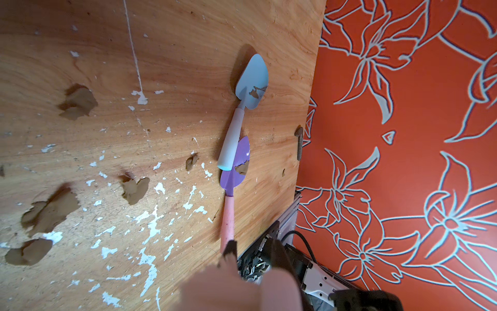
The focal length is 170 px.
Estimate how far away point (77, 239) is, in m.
0.170
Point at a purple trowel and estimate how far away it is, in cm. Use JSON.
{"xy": [232, 177], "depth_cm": 34.0}
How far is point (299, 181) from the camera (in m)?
0.779
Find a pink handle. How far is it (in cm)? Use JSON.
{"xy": [228, 215], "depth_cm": 33.1}
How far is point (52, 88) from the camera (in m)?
0.136
